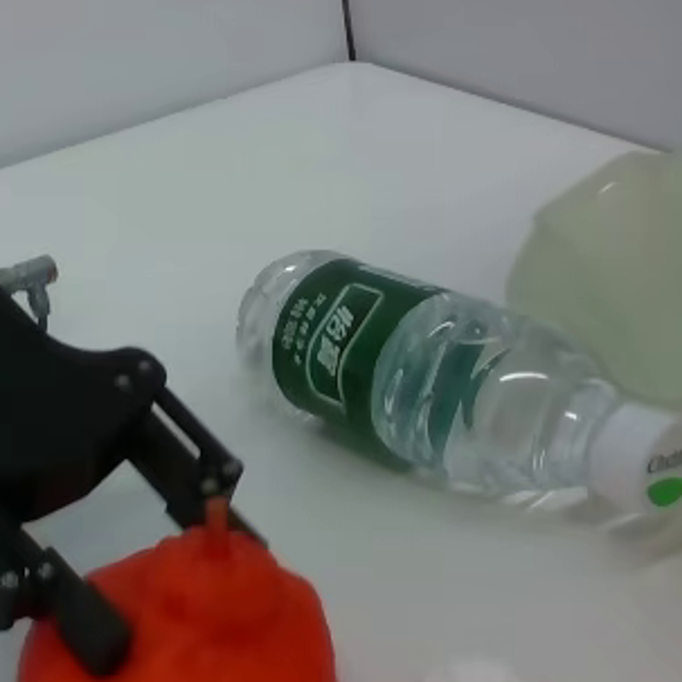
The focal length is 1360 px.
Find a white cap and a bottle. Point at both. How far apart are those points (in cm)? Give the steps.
White cap: pixel (647, 446), depth ≈ 39.2 cm
Bottle: pixel (462, 388), depth ≈ 43.7 cm
Gap in the image plane ≈ 4.6 cm
Depth gap = 43.7 - 39.2 = 4.5 cm
Straight-line distance = sqrt(gap in the image plane^2 + depth gap^2) = sqrt(4.6^2 + 4.5^2) = 6.4 cm
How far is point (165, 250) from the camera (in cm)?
70.9
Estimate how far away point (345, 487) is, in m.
0.482
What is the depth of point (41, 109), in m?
0.892
